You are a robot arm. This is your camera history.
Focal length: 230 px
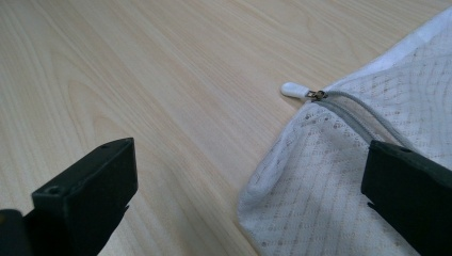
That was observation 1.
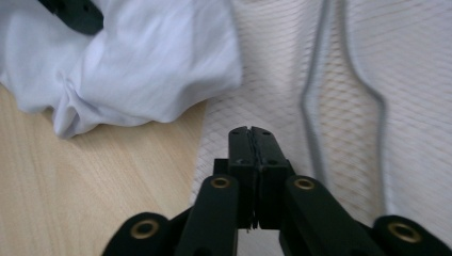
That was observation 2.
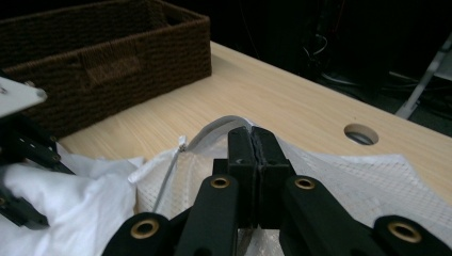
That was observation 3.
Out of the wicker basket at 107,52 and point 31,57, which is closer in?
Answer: wicker basket at 107,52
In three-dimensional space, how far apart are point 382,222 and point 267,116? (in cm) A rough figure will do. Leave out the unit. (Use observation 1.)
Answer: 8
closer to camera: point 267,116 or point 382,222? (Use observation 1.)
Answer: point 382,222
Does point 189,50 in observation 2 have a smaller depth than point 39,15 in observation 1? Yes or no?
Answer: Yes.
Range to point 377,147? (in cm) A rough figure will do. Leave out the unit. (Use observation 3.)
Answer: 34
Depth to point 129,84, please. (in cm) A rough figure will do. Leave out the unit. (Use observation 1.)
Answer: 16
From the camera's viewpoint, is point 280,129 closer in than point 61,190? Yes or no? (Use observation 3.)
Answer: No.
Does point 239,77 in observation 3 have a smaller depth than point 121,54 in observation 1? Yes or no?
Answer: No.
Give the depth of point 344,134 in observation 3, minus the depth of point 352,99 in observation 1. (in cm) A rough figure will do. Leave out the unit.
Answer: 22
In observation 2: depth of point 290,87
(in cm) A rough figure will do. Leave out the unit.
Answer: 16
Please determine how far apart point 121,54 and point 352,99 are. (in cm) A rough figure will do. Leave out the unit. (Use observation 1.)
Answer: 17
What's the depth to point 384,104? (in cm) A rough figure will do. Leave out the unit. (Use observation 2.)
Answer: 15
